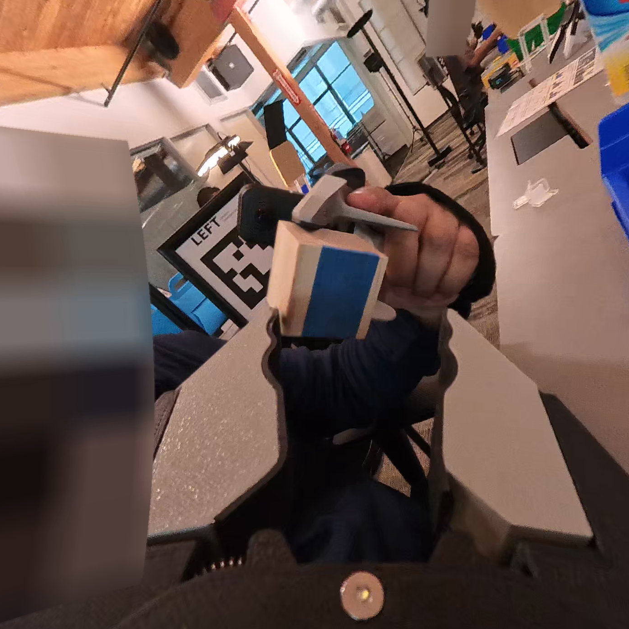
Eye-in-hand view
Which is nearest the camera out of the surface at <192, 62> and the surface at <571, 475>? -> the surface at <571, 475>
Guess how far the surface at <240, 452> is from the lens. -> around 7.5 cm
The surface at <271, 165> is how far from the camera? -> around 472.1 cm
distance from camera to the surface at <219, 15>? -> around 454.6 cm
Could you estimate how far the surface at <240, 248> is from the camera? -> around 84.6 cm
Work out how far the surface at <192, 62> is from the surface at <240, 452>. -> around 593.2 cm
